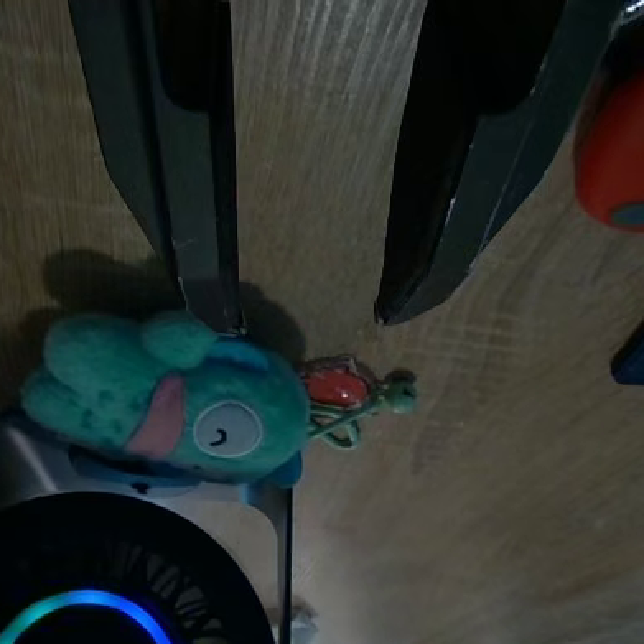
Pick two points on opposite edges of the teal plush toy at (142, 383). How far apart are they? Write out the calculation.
True span: about 9.4 cm
Endpoints: (44, 361), (307, 421)
Span in pixels = sqrt((307 - 44)^2 + (421 - 361)^2) = 270 px
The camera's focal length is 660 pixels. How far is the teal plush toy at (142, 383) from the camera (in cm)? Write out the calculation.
Distance from the camera = focal length * true span / span in pixels = 660 * 9.4 / 270 = 23.0 cm
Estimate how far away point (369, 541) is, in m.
0.43
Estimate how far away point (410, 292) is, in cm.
9.1
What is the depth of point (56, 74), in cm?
16.4
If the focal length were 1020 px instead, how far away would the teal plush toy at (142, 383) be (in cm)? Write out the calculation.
Distance from the camera = focal length * true span / span in pixels = 1020 * 9.4 / 270 = 35.5 cm
